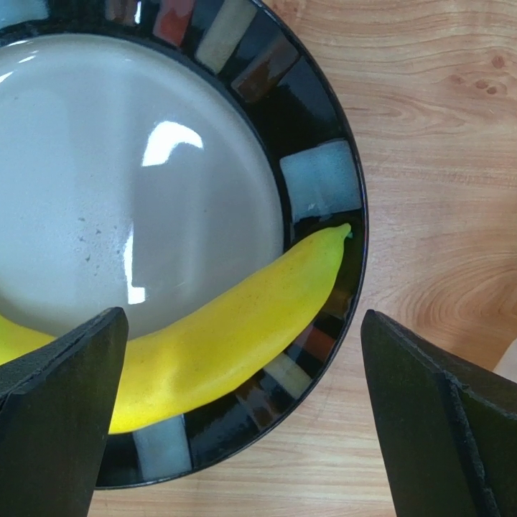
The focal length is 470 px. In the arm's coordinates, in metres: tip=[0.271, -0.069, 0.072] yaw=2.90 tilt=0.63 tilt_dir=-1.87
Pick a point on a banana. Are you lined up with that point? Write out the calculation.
Banana: pixel (212, 345)
Spot straight below the gripper: (241, 289)
Error right in the image ≈ -0.011 m
Error up in the image ≈ -0.019 m
Image right, in the arm's axes = (cos(yaw), sin(yaw)) = (cos(2.90), sin(2.90)) = (-0.971, 0.239)
Image up, in the arm's axes = (-sin(yaw), cos(yaw)) = (-0.239, -0.971)
Move = error right · image right + error up · image up = -0.011 · (-0.971, 0.239) + (-0.019) · (-0.239, -0.971) = (0.015, 0.016) m
Goal = tip + move = (0.271, -0.069) + (0.015, 0.016) = (0.286, -0.053) m
Distance to move = √(0.015² + 0.016²) = 0.022 m
Lined up (within 0.02 m)? 0.022 ≥ 0.02, so no
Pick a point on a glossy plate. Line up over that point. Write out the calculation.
Glossy plate: pixel (103, 205)
Spot straight below the gripper: (241, 289)
Error right in the image ≈ -0.058 m
Error up in the image ≈ 0.030 m
Image right, in the arm's axes = (cos(yaw), sin(yaw)) = (cos(2.90), sin(2.90)) = (-0.971, 0.239)
Image up, in the arm's axes = (-sin(yaw), cos(yaw)) = (-0.239, -0.971)
Move = error right · image right + error up · image up = -0.058 · (-0.971, 0.239) + 0.030 · (-0.239, -0.971) = (0.049, -0.043) m
Goal = tip + move = (0.271, -0.069) + (0.049, -0.043) = (0.320, -0.112) m
Distance to move = √(0.049² + (-0.043)²) = 0.065 m
Lined up before moving (within 0.02 m)? 0.065 ≥ 0.02, so no
